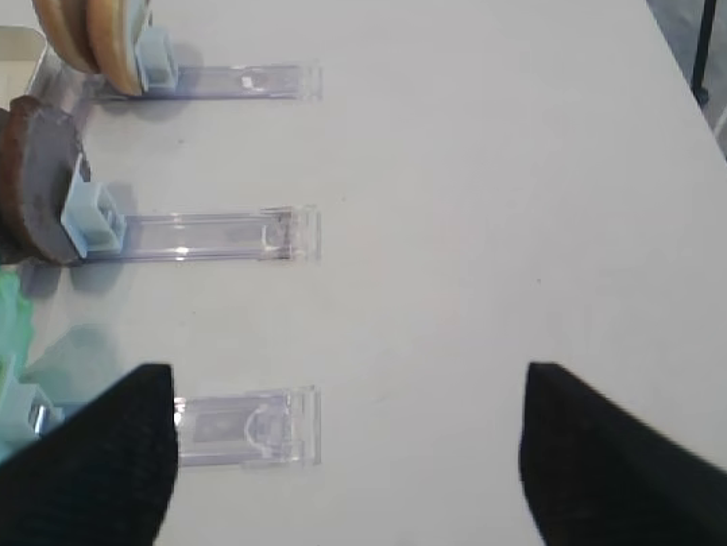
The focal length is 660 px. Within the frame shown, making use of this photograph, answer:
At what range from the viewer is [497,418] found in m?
0.338

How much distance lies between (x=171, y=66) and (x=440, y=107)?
0.644 feet

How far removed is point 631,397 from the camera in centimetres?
34.7

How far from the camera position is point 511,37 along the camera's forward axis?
53.1 centimetres

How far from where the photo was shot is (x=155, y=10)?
21.47 inches

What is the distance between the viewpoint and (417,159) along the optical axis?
448mm

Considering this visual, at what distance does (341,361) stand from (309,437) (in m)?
0.045

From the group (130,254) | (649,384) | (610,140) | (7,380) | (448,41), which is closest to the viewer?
(7,380)

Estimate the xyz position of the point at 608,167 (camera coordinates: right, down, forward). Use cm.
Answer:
(16.4, -7.0, 44.4)

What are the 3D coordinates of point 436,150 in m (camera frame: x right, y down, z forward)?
(0.050, -0.084, 0.453)

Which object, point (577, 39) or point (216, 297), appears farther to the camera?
point (577, 39)

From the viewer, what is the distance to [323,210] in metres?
0.419

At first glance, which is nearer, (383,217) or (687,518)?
(687,518)

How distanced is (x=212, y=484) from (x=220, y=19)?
0.385 meters

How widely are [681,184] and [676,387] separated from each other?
15.3 cm

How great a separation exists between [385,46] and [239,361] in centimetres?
29.5

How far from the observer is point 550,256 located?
0.400 m

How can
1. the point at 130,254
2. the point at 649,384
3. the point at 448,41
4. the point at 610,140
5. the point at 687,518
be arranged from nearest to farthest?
1. the point at 687,518
2. the point at 649,384
3. the point at 130,254
4. the point at 610,140
5. the point at 448,41

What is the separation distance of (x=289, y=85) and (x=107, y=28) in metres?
0.133

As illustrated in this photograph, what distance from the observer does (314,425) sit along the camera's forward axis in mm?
334

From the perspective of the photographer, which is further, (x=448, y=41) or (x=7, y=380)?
(x=448, y=41)

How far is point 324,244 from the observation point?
0.403 m

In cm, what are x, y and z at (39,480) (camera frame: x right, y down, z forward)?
(-3.8, 2.5, 7.8)
